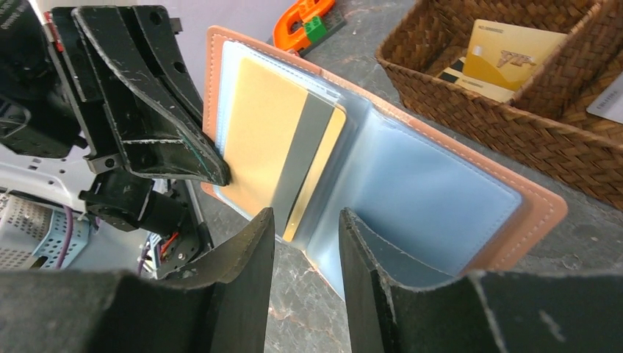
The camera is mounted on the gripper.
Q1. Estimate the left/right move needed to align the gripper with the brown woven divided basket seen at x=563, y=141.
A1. Right: 16.1cm

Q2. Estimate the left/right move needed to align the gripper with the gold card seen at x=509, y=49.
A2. Right: 18.2cm

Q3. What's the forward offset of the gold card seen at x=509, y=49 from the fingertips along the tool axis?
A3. 18.8cm

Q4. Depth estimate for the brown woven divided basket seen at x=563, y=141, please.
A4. 19.8cm

